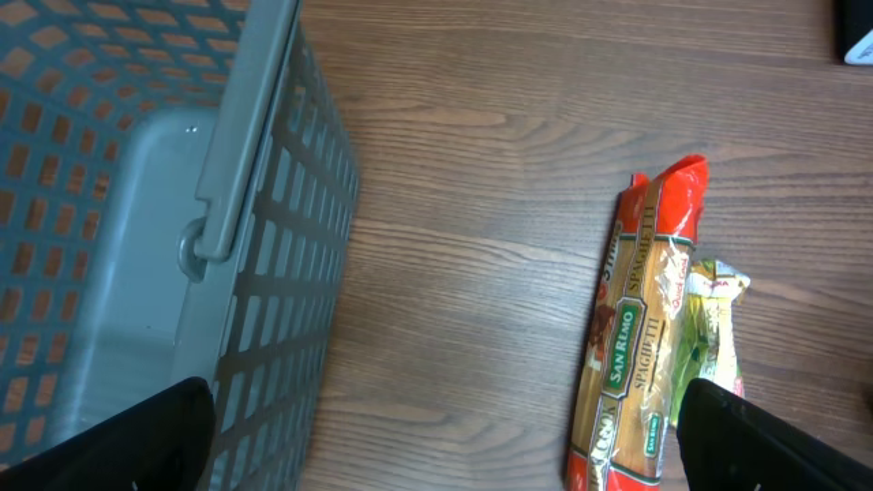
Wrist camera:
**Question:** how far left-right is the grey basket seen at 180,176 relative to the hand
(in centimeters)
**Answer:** From here, 26.1 centimetres to the left.

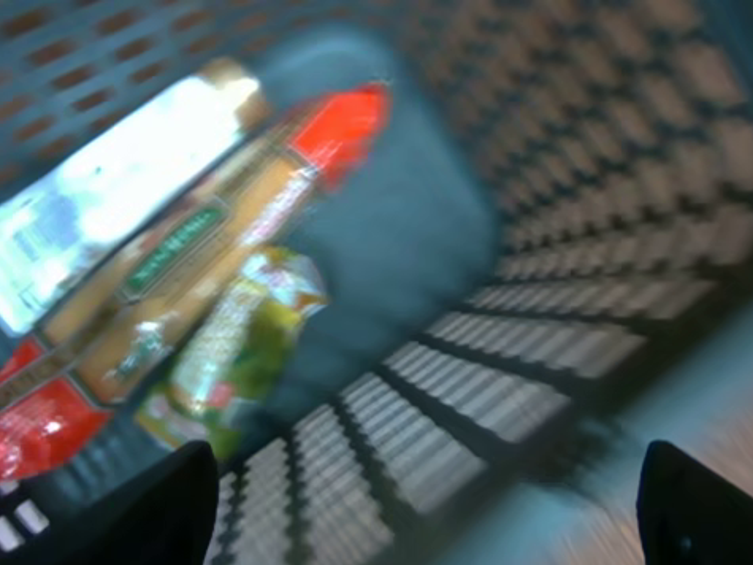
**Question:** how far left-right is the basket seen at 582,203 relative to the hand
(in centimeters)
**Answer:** From here, 9.6 centimetres to the right.

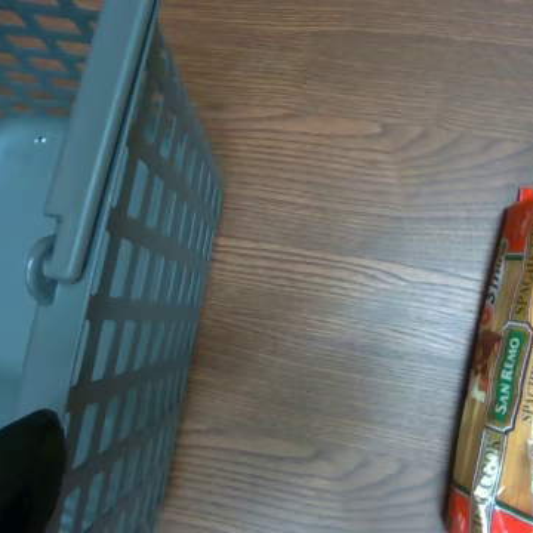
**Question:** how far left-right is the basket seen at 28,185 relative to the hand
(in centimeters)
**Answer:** From here, 25.2 centimetres to the left.

